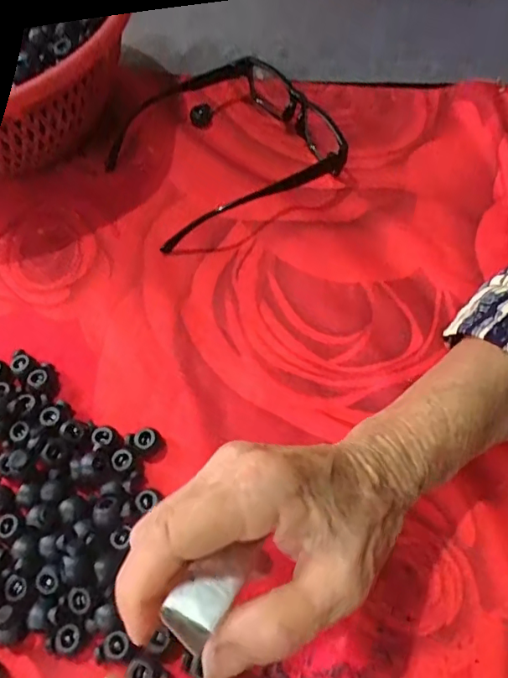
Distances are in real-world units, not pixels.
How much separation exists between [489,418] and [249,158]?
10.15 inches

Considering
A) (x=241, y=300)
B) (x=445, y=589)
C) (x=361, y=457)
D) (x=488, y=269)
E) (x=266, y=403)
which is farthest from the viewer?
(x=488, y=269)

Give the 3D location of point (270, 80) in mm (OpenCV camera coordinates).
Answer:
(13, -202, 419)

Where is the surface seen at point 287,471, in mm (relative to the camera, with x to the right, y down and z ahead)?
(12, 47, 191)

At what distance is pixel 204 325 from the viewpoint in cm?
33.3

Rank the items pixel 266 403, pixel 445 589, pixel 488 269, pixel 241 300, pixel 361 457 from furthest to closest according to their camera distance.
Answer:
1. pixel 488 269
2. pixel 241 300
3. pixel 266 403
4. pixel 445 589
5. pixel 361 457

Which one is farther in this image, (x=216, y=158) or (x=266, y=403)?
(x=216, y=158)

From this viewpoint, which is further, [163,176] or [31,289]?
[163,176]

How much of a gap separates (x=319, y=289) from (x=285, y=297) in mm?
22

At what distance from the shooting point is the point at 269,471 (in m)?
0.188

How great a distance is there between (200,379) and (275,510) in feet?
0.470

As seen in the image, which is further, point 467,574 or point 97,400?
point 97,400

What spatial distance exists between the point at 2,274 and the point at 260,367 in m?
0.193

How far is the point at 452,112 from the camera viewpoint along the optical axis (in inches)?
15.24

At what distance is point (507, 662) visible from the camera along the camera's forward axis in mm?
230

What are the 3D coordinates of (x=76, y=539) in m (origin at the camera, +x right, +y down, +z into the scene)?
(-0.086, 0.097, 0.259)

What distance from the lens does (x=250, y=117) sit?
0.421 m

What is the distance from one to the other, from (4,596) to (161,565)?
12.9 centimetres

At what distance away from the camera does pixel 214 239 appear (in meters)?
0.365

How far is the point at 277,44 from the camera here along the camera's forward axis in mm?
507

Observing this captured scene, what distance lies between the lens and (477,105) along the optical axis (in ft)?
1.295

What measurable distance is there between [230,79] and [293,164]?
10.6 cm

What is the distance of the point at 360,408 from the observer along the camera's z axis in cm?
30.2
